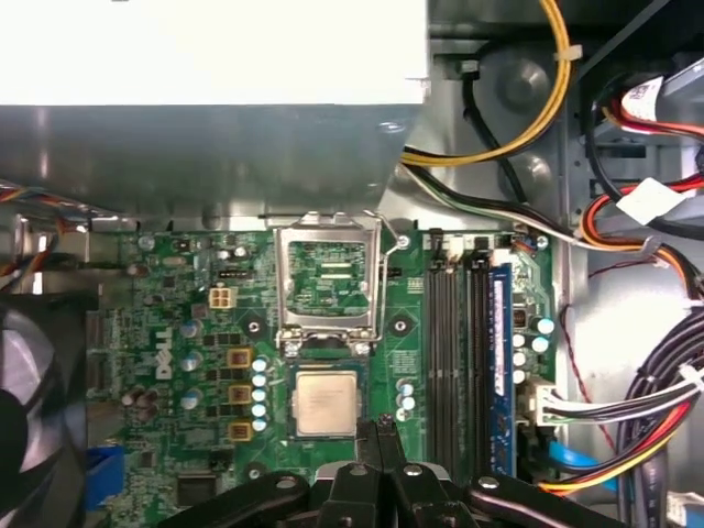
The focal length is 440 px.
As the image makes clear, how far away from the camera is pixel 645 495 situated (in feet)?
0.569

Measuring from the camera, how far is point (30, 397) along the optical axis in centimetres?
16.1

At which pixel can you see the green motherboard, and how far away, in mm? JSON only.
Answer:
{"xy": [166, 286], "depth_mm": 224}

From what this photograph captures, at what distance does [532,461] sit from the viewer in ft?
0.669

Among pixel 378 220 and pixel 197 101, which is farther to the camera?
pixel 378 220

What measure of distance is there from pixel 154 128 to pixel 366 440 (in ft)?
0.354

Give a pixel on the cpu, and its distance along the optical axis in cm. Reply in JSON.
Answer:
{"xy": [327, 402], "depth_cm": 21.9}

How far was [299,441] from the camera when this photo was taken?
22.3 centimetres

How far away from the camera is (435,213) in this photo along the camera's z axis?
0.237 m

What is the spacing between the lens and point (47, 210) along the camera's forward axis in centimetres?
18.7

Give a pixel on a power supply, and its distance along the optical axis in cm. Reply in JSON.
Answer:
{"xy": [210, 132], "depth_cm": 10.3}

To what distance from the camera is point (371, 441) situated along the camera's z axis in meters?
0.137

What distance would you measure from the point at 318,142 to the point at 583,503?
0.793 ft

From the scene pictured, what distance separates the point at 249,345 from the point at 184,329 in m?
0.033

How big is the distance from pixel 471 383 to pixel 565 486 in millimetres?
59

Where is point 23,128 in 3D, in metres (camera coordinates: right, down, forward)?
(-0.075, -0.032, 0.099)

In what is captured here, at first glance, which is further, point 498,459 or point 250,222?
point 250,222

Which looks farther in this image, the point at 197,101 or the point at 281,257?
the point at 281,257

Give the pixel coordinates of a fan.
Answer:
[28, 397]

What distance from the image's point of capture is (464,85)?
240 mm

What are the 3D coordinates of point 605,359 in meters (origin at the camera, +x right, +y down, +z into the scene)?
(0.142, 0.050, 0.242)
